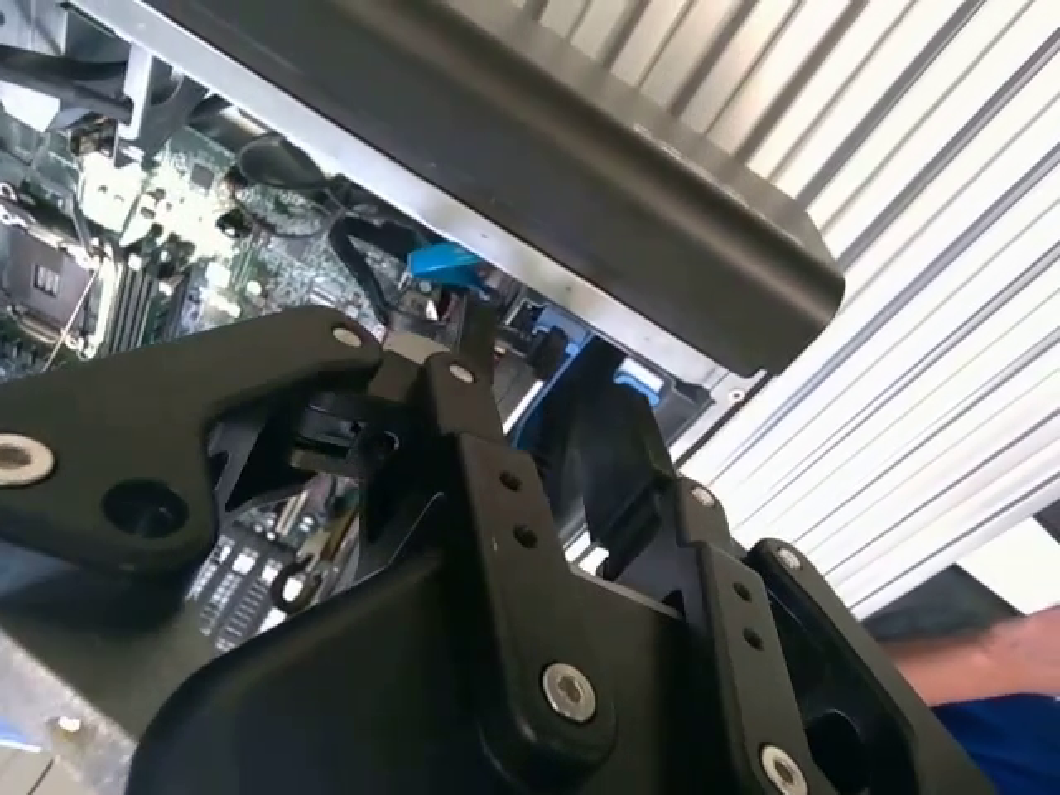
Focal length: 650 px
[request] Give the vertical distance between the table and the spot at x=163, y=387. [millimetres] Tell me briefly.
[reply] Relative to the table, the height of the spot at x=163, y=387 is 283 mm.
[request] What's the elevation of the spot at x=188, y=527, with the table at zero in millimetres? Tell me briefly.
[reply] Relative to the table, the height of the spot at x=188, y=527 is 300 mm.
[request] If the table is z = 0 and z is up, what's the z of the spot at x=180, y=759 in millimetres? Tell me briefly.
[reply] The spot at x=180, y=759 is 319 mm above the table.
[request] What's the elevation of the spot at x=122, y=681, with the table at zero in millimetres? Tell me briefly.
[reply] The spot at x=122, y=681 is 311 mm above the table.
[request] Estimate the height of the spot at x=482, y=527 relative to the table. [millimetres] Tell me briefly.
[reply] The spot at x=482, y=527 is 288 mm above the table.
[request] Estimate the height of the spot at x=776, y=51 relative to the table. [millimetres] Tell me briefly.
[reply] The spot at x=776, y=51 is 0 mm above the table.
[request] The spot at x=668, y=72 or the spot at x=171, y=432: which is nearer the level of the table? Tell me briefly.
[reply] Of the spot at x=668, y=72 and the spot at x=171, y=432, the spot at x=668, y=72 is lower.
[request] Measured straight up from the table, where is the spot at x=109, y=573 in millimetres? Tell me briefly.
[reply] The spot at x=109, y=573 is 307 mm above the table.
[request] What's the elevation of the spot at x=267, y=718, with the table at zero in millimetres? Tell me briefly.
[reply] Relative to the table, the height of the spot at x=267, y=718 is 314 mm.
